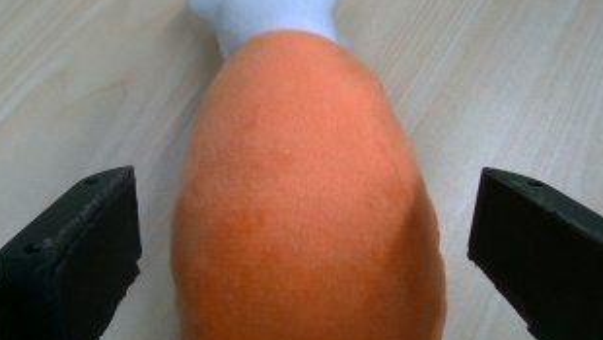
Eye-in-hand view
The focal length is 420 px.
the point at (80, 193) depth value (inches) = 3.1
range delta the point at (592, 12) minus the point at (141, 100) (inches) = 1.2
the point at (592, 12) / the point at (20, 306) distance (inches) = 8.7
the point at (20, 306) distance from lens (inches) = 2.4
the point at (602, 146) depth value (inches) = 6.6
true distance the point at (152, 166) to the point at (141, 100) (inches) = 1.0
the point at (152, 166) distance to camera (inches) = 5.8
the point at (504, 2) distance from viewpoint (inches) = 7.0
